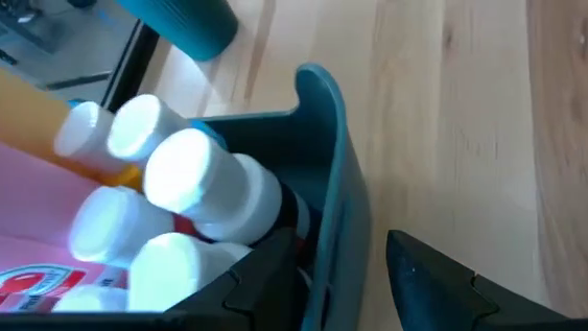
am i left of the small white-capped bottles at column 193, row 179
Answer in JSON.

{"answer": false}

